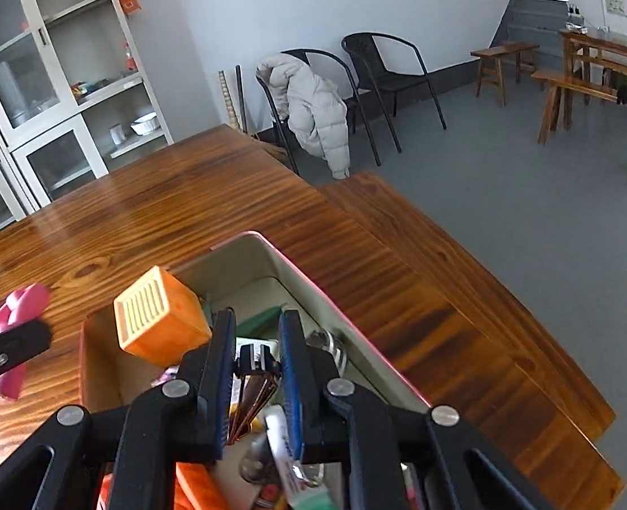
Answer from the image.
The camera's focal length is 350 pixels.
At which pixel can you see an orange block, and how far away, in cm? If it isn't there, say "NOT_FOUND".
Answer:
column 159, row 322, 21.7 cm
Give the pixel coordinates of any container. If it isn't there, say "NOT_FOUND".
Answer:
column 307, row 292
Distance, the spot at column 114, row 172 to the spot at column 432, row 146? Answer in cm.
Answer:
199.3 cm
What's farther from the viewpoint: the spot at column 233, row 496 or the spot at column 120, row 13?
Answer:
the spot at column 120, row 13
